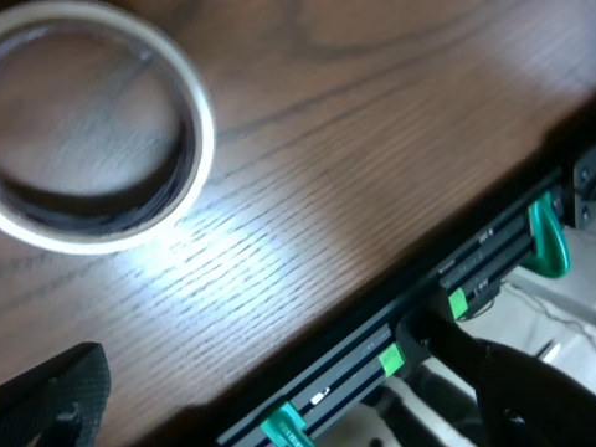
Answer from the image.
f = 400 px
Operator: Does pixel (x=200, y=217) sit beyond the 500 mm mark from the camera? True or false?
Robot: false
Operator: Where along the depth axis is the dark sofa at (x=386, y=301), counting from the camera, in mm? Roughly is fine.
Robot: not in the image
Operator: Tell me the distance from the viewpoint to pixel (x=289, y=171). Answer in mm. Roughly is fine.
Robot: 217 mm
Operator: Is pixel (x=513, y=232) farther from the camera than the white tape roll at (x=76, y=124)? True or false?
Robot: true
